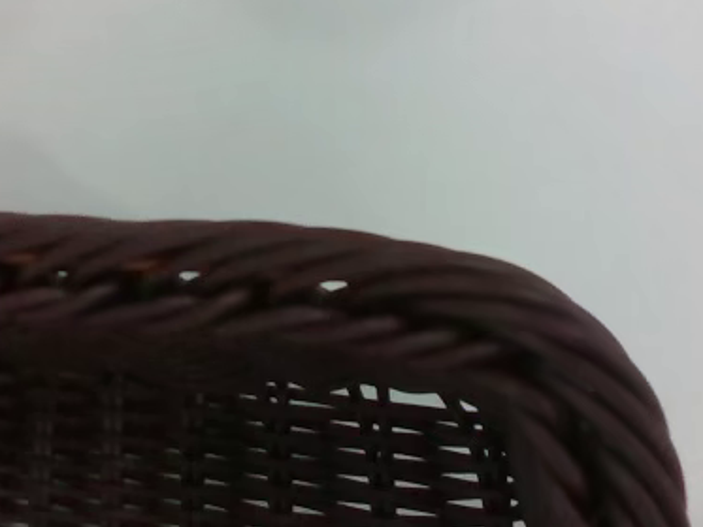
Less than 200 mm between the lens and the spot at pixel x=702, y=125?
no
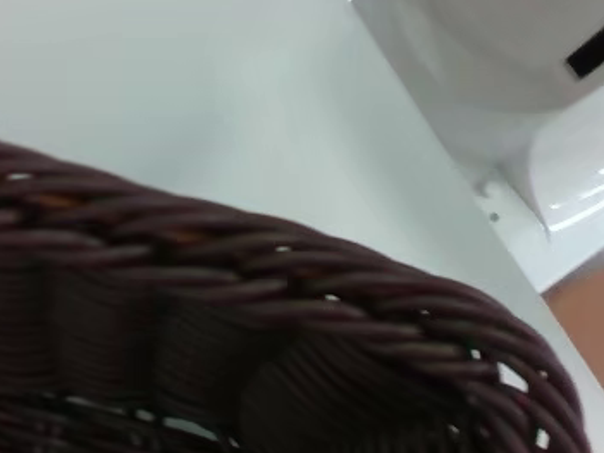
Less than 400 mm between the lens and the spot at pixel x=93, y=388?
yes
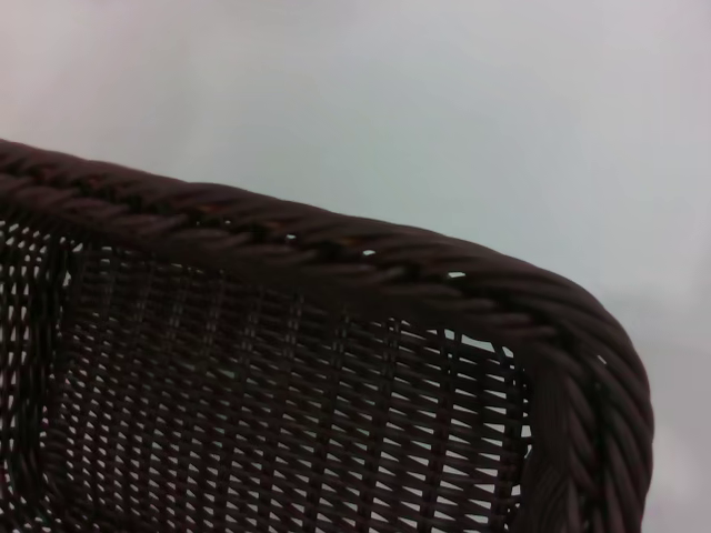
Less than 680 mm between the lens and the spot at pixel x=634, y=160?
yes
